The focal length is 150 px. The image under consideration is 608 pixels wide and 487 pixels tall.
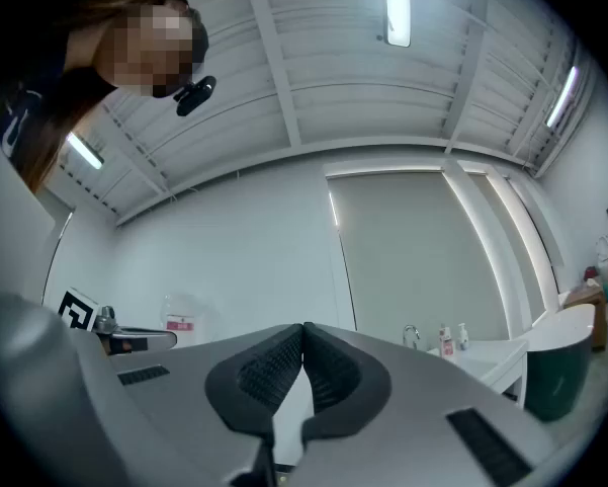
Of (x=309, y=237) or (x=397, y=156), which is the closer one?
(x=309, y=237)

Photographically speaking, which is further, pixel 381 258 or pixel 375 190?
pixel 375 190

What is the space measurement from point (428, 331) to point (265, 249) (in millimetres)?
1473

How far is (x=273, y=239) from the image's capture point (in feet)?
4.006

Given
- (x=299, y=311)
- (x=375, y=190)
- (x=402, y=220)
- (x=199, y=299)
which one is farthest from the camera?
(x=375, y=190)

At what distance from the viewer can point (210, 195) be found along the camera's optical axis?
1.645 m

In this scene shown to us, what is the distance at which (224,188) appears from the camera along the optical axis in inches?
64.95

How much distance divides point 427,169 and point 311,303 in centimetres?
217.3

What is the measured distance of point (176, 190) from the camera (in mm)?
1686

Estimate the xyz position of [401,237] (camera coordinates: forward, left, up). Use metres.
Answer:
(1.290, -0.902, 0.059)

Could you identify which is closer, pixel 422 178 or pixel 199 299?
pixel 199 299

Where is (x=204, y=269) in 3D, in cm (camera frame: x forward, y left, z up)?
(119.6, 87.3, -23.0)

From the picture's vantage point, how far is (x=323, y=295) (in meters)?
0.973

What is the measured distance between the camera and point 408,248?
4.055 feet

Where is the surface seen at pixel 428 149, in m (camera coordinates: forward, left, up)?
(1.535, -1.665, 1.263)

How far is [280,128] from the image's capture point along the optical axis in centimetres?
141.1

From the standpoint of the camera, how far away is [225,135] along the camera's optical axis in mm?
1372

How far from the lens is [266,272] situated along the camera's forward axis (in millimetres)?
1102

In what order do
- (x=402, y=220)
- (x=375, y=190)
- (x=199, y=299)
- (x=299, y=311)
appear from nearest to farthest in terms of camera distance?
(x=299, y=311) → (x=199, y=299) → (x=402, y=220) → (x=375, y=190)

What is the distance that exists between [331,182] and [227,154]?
1.278 metres

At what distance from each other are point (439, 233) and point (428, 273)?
48.2 centimetres

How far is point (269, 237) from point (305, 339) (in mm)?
1176

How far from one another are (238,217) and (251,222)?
17.9 cm
